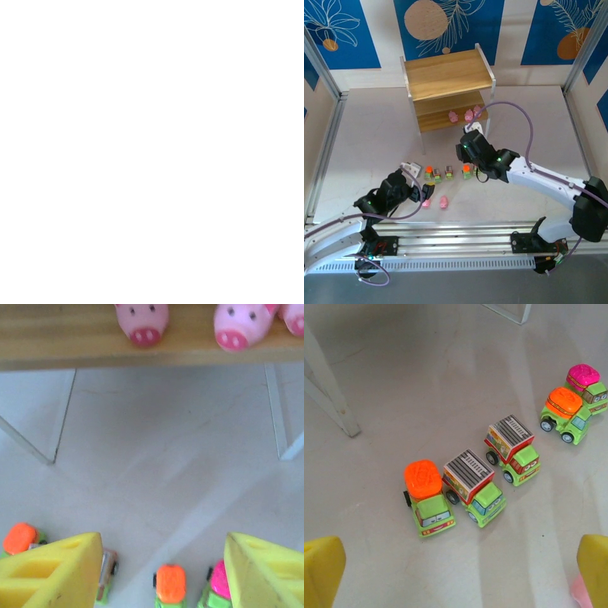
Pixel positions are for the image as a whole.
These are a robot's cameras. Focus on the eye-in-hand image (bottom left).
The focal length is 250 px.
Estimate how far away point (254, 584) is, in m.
0.065
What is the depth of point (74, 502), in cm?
28.5
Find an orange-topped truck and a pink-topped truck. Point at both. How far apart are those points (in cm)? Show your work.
Orange-topped truck: pixel (170, 583), depth ≈ 21.1 cm
Pink-topped truck: pixel (217, 586), depth ≈ 20.9 cm
Offset in the image plane ≈ 4.0 cm
Depth offset = 21.1 - 20.9 = 0.2 cm
Distance = sqrt(offset in the image plane^2 + depth offset^2) = sqrt(4.0^2 + 0.2^2) = 4.0 cm
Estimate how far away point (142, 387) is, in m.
0.345
